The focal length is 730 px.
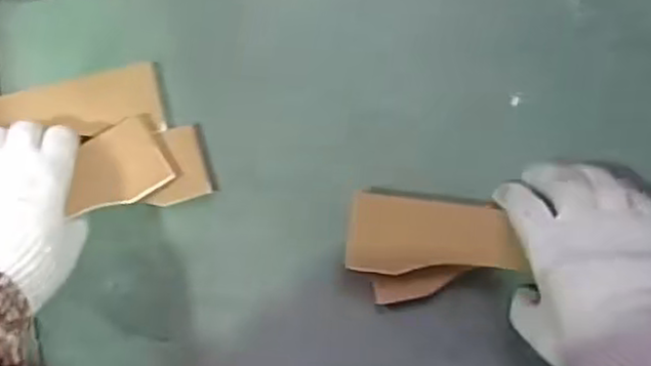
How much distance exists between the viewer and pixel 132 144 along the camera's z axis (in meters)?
0.509

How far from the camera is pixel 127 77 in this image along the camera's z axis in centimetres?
52.3

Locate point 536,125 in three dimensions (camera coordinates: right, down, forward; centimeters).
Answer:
(15.6, -4.5, 58.1)

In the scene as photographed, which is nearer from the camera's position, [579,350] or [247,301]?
[579,350]

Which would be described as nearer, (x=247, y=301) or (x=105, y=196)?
(x=105, y=196)

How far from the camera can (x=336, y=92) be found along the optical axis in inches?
22.02

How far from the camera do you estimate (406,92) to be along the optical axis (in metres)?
0.565

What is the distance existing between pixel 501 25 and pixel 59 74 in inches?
13.13

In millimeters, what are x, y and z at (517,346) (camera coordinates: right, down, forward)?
(134, 115, 565)

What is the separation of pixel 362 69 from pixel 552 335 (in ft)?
0.726

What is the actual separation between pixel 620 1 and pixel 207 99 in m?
0.317

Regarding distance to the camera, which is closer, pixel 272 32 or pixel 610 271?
pixel 610 271

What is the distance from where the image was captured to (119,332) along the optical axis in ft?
1.799

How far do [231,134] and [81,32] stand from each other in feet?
0.448

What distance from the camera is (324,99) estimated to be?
0.558m

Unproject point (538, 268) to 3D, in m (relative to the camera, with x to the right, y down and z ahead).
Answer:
(0.135, 0.054, 0.508)

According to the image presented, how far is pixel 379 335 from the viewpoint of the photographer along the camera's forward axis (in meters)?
0.569

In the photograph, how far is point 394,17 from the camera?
55.7 centimetres

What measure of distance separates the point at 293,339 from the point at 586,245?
0.212 m

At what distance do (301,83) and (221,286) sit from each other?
0.536 feet

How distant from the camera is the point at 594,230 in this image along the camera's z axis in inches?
19.85
